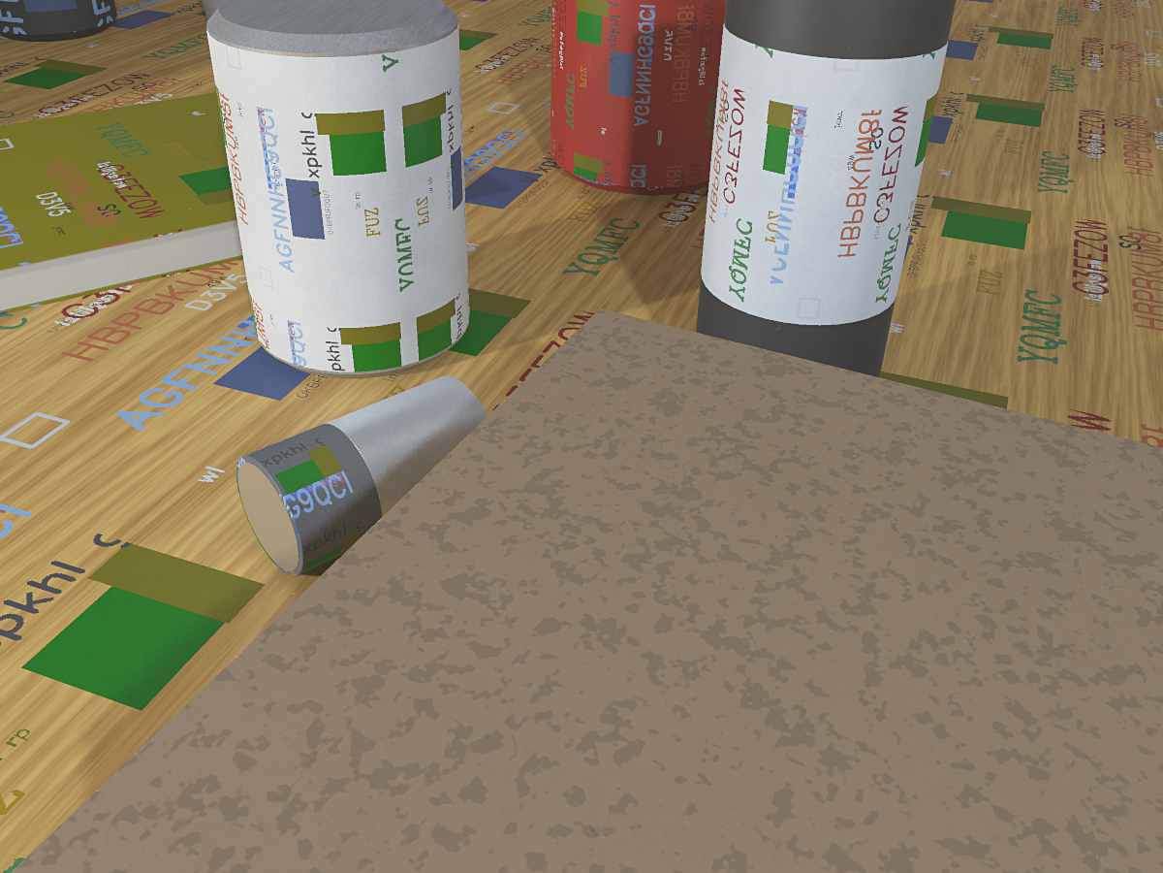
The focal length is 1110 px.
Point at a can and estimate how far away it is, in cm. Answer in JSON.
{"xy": [347, 177], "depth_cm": 32.3}
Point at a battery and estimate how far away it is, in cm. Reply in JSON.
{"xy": [350, 471], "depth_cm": 27.4}
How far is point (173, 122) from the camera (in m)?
0.52
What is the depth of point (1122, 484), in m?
0.22
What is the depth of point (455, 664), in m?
0.17
